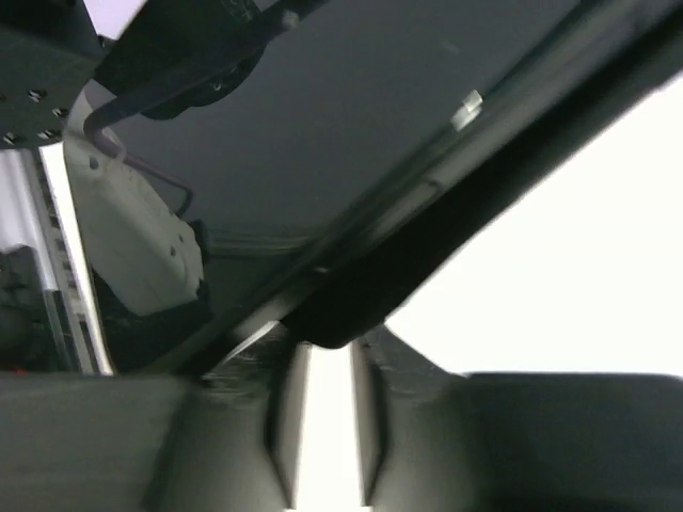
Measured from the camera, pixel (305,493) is 38.3 centimetres away.
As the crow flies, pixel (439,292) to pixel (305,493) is 22.6 centimetres.
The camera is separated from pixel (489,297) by 41.4 centimetres.
